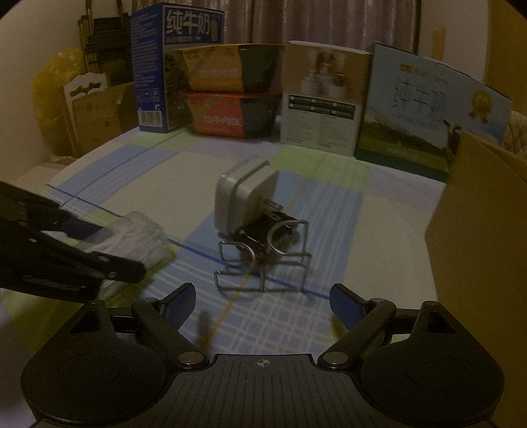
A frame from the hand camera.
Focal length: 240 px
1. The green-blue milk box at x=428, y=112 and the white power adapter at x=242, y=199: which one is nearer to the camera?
The white power adapter
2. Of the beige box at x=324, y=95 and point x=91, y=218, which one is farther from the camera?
The beige box at x=324, y=95
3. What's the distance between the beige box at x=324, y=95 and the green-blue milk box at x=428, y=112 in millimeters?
171 millimetres
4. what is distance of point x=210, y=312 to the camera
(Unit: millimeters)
172 millimetres
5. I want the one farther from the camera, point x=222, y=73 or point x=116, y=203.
Point x=222, y=73
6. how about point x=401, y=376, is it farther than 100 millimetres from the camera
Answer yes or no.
No
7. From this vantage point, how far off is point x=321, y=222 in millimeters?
253 millimetres
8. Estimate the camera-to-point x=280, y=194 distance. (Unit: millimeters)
291 millimetres
